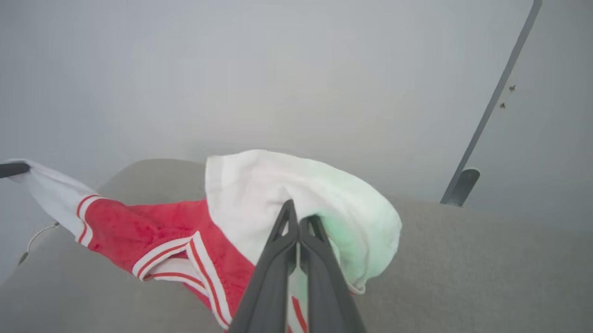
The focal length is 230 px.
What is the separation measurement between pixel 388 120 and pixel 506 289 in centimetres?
36.9

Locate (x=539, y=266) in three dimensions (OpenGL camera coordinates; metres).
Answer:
(0.317, -0.108, -0.280)

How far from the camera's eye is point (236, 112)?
2.117 ft

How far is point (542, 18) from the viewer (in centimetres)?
31.2

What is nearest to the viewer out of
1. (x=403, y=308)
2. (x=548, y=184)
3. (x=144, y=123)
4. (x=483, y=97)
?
(x=403, y=308)

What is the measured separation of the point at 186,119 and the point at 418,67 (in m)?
0.653

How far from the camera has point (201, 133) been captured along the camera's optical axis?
2.475ft

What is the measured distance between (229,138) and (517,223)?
0.709 m

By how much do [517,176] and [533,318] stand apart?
46.8 cm

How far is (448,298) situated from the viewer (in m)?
0.273

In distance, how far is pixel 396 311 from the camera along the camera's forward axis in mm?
273

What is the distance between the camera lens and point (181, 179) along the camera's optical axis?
60.7cm

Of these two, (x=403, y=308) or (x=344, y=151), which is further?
(x=344, y=151)

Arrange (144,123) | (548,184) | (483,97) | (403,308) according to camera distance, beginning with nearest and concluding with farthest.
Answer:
1. (403,308)
2. (483,97)
3. (548,184)
4. (144,123)

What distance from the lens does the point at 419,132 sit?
1.655 ft

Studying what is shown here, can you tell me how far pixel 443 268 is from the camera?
300mm

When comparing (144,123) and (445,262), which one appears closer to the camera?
(445,262)

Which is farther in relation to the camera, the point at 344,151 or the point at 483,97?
the point at 344,151

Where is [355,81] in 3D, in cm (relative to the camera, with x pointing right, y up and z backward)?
(12.3, 21.5, -47.4)

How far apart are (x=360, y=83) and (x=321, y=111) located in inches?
4.49

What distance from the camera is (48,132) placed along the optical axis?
83.4 cm

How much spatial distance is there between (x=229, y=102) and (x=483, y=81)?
570 mm

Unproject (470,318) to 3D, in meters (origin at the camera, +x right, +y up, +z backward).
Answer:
(0.202, -0.157, -0.255)
